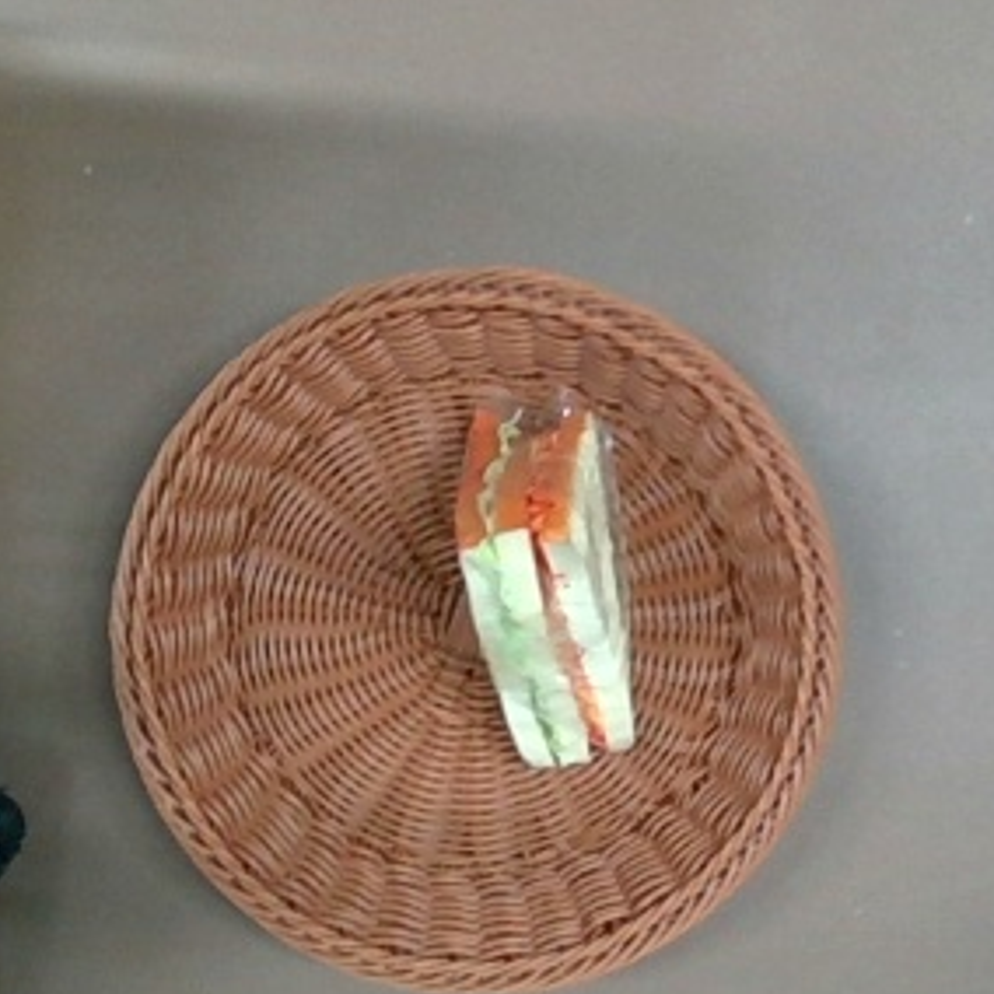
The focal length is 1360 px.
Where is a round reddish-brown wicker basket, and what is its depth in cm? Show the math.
Pixel: (267, 621)
Opposite edges: (110, 631), (838, 631)
Span in pixels = 838 − 110 = 728 px
Real span ≈ 29.2 cm
Depth = focal length × real span / span in pixels = 1360 × 29.2 / 728 = 54.5 cm
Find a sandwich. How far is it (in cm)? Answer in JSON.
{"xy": [540, 586], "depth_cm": 48.4}
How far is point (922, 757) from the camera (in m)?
0.605
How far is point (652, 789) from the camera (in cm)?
58.8
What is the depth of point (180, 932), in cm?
60.2
